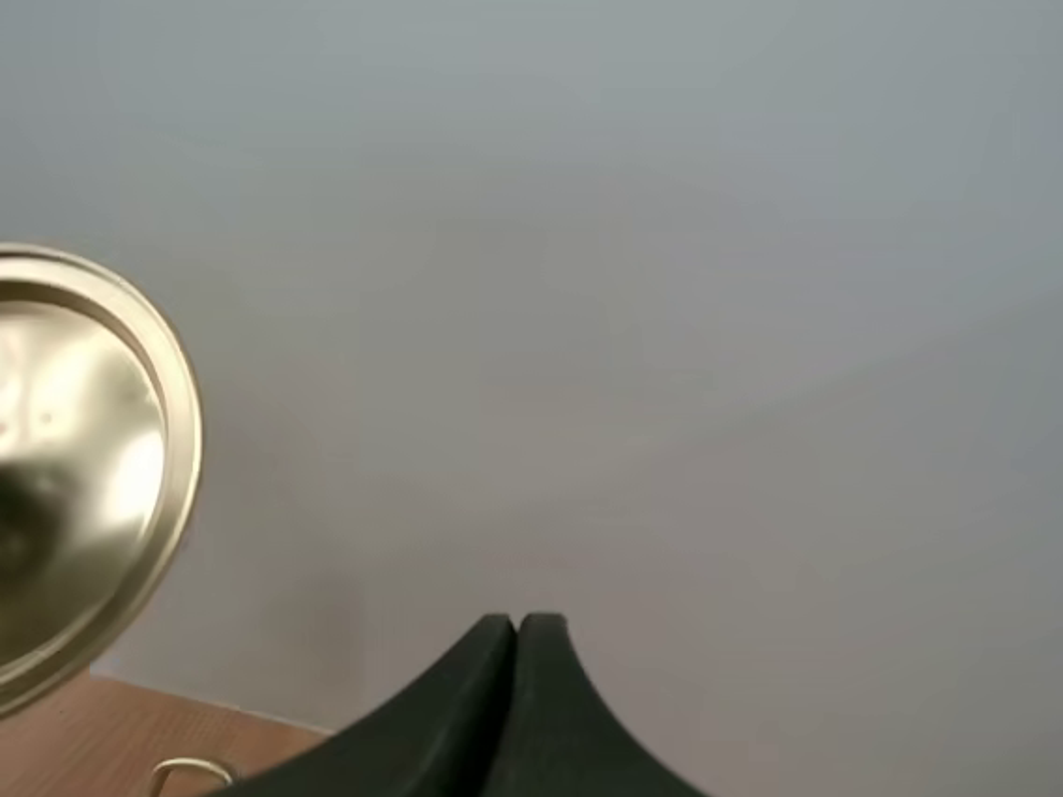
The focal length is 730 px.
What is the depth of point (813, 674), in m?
0.419
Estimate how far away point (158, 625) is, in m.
0.506
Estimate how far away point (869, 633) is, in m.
0.396
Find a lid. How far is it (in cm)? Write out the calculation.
Location: (101, 440)
Edge pixels: (101, 268), (101, 652)
Apparent size = 652 - 268 = 384 px
Real size: about 13.2 cm
Depth = focal length * real size / apparent size = 730 * 13.2 / 384 = 25.1 cm
